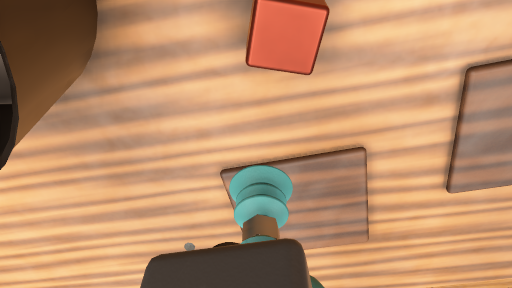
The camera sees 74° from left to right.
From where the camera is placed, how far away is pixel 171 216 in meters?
0.49

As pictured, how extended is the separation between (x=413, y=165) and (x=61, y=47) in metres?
0.40

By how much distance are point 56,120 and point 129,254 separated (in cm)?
25.7

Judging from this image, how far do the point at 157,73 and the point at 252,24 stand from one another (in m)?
0.13

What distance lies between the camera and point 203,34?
1.066 ft

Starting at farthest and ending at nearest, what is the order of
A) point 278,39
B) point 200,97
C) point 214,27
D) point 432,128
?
point 432,128, point 200,97, point 214,27, point 278,39

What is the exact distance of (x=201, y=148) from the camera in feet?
1.34

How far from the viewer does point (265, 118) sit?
0.38 metres

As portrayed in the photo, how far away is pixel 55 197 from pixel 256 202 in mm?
442

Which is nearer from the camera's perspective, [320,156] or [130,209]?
[320,156]

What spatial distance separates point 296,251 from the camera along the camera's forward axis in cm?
6.2

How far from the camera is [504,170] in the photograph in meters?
0.41

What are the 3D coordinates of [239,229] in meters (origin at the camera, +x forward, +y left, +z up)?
(0.503, 0.024, -0.126)

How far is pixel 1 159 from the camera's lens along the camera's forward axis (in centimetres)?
23.6

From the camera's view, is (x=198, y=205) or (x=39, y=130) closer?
(x=39, y=130)

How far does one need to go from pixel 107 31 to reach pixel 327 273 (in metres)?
0.49

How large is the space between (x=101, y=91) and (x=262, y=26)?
0.646 ft

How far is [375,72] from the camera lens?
1.143 feet

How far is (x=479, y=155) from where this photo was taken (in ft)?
1.31

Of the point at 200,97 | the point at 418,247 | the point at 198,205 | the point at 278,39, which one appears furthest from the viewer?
the point at 418,247

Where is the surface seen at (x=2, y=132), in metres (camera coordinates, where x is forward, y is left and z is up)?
(0.321, 0.239, 0.011)

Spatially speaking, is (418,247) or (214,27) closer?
(214,27)

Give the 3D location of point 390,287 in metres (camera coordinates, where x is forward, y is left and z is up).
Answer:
(0.599, -0.237, -0.252)
